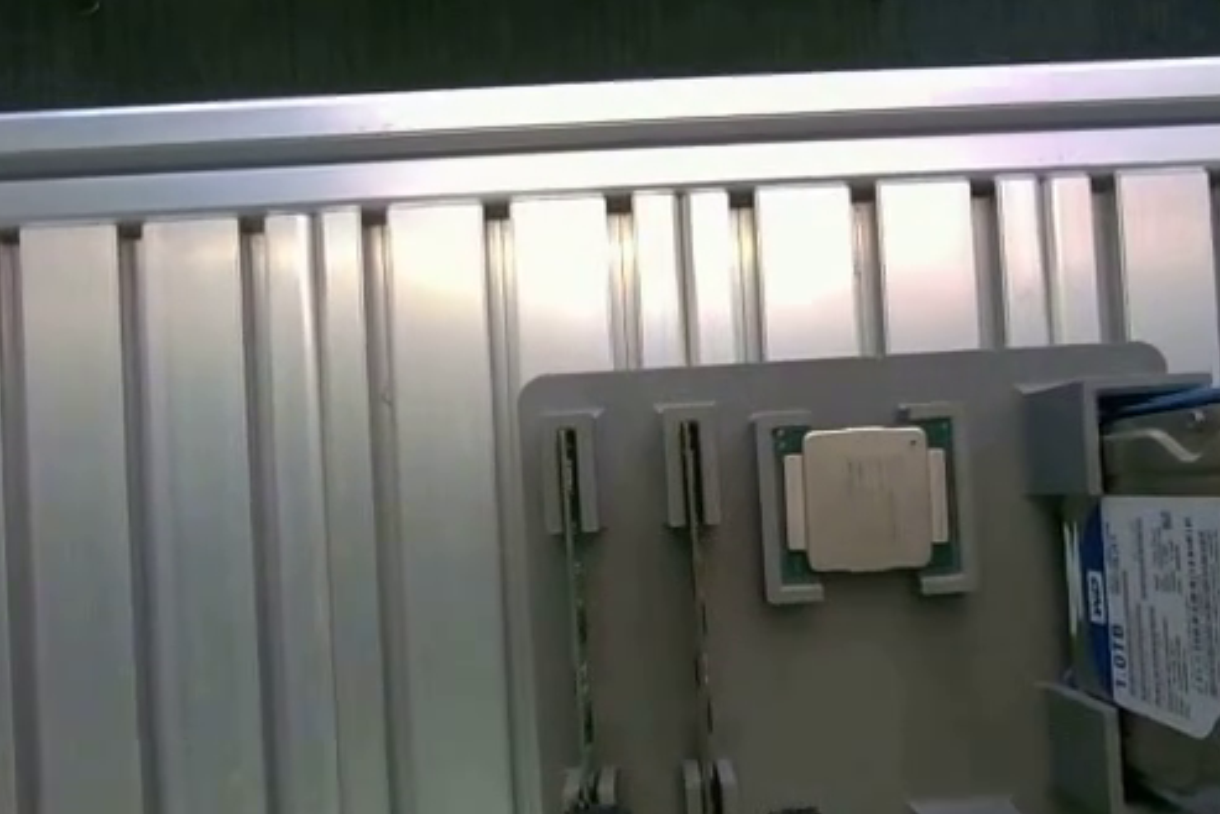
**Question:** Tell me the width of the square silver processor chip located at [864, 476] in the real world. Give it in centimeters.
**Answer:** 3.9 centimetres.

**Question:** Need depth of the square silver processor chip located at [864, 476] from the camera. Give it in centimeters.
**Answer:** 29.5 centimetres.

